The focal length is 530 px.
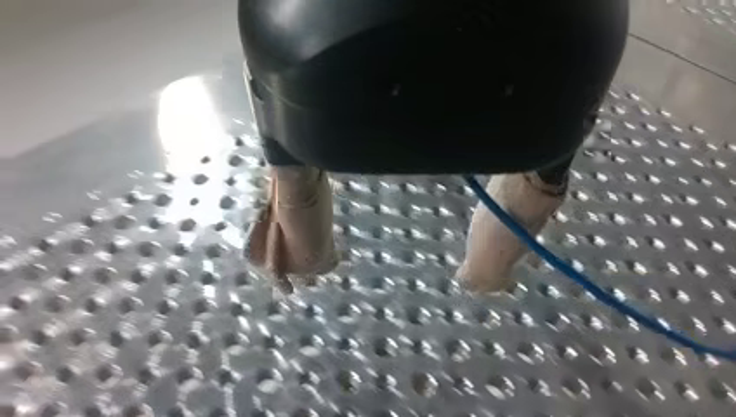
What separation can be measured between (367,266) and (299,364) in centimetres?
5.2

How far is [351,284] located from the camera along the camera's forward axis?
0.728ft

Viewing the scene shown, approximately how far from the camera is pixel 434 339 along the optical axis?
207 millimetres

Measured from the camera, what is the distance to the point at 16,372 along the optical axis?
18.9 centimetres

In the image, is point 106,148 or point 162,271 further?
point 106,148

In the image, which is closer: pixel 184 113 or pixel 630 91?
pixel 184 113

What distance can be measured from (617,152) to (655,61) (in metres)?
0.107

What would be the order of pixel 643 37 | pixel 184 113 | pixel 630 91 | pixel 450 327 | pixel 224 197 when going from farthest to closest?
pixel 643 37 > pixel 630 91 > pixel 184 113 > pixel 224 197 > pixel 450 327

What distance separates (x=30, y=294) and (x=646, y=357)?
0.244 m

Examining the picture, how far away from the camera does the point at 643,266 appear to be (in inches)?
9.34

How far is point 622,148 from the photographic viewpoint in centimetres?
28.9

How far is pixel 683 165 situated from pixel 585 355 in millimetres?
139

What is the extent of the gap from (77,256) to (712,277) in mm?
275

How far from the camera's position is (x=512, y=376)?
0.199 metres

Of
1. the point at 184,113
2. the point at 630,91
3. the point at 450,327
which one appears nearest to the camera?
the point at 450,327

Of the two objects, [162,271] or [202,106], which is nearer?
[162,271]

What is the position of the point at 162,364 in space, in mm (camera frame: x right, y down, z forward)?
(-78, 51, 195)

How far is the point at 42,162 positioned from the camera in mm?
256

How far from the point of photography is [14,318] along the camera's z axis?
0.664 feet

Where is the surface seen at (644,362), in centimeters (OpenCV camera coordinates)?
(10.6, 5.4, 20.7)

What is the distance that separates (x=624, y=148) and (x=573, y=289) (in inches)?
4.18

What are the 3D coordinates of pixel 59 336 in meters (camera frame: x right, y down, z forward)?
(-0.118, 0.042, 0.199)

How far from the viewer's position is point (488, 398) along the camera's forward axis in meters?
0.193
